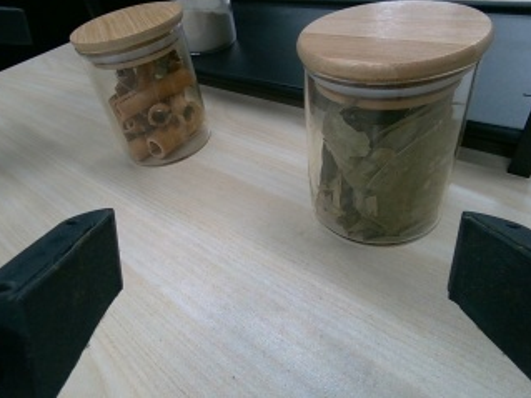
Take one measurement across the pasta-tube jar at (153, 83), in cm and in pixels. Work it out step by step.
Real size ≈ 5.7 cm
Opposite edges: (100, 96), (194, 74)
Apparent size = √((194 − 100)² + (96 − 74)²) = 97 px
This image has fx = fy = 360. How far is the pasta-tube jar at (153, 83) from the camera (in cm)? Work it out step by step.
Distance from the camera = focal length × real size / apparent size = 360 × 5.7 / 97 = 21.2 cm
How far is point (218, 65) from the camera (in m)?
0.324
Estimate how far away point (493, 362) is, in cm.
11.8
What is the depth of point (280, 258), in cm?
16.6
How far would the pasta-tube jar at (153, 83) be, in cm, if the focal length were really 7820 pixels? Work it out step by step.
Distance from the camera = focal length × real size / apparent size = 7820 × 5.7 / 97 = 459.5 cm
